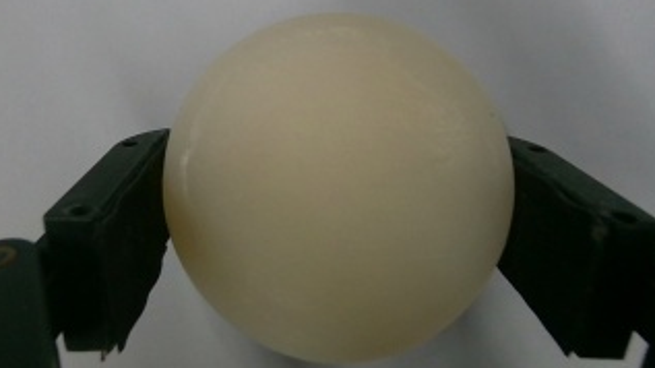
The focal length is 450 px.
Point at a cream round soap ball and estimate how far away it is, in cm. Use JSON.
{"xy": [339, 164], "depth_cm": 7.4}
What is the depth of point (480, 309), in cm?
10.9
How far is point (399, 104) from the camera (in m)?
0.075
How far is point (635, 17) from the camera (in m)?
0.107
